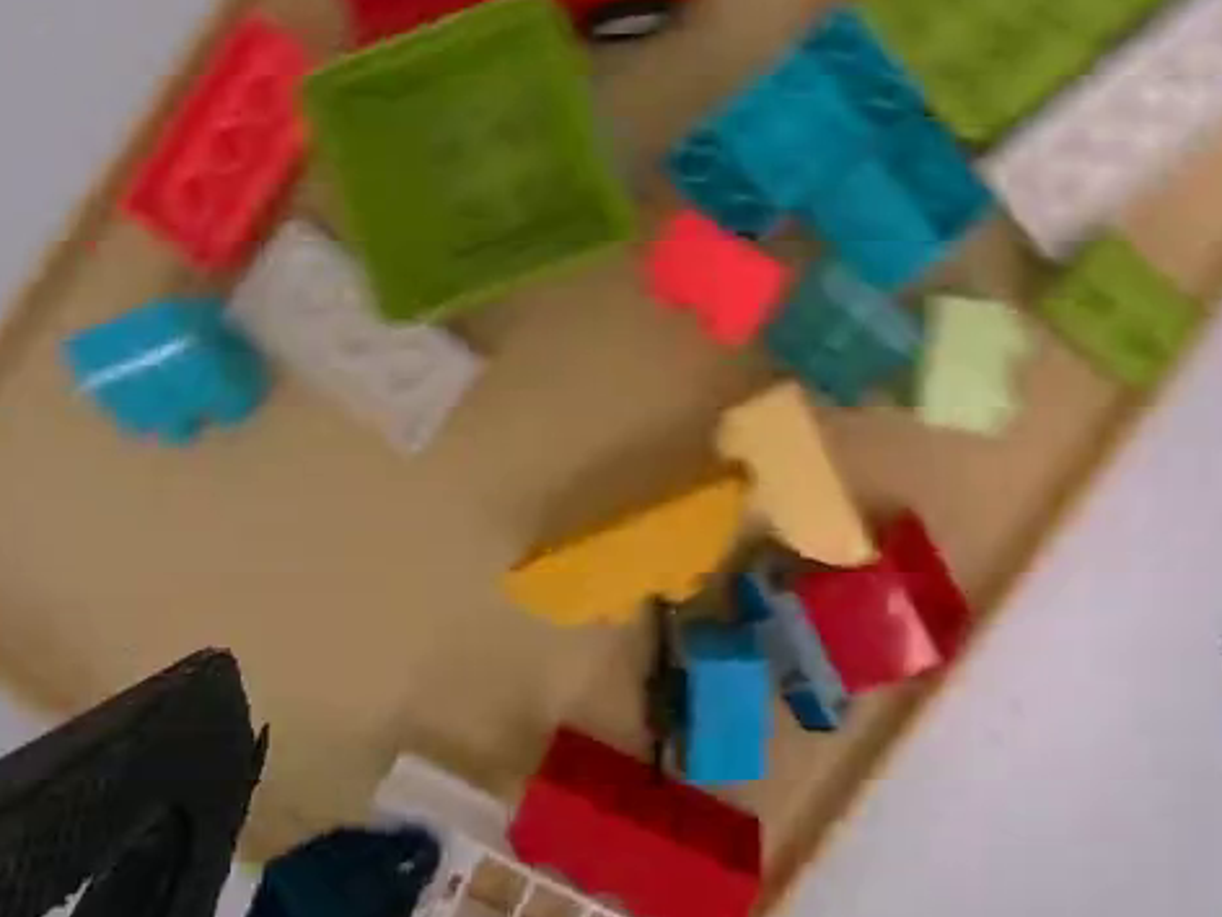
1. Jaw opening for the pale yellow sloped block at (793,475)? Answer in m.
To fit around the pale yellow sloped block at (793,475), the fingers should spread 0.024 meters.
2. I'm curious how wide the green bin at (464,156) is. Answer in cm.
The green bin at (464,156) is roughly 6.5 centimeters across.
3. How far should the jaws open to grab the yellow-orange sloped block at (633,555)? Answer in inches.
The span of the yellow-orange sloped block at (633,555) from edge to edge is 0.9 inches.
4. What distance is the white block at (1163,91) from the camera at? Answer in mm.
The z-distance from the camera to the white block at (1163,91) is 259 millimeters.
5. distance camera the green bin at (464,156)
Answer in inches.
In camera coordinates, the green bin at (464,156) has a depth of 9.5 inches.
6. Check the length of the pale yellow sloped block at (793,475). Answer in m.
The length of the pale yellow sloped block at (793,475) is about 0.045 meters.
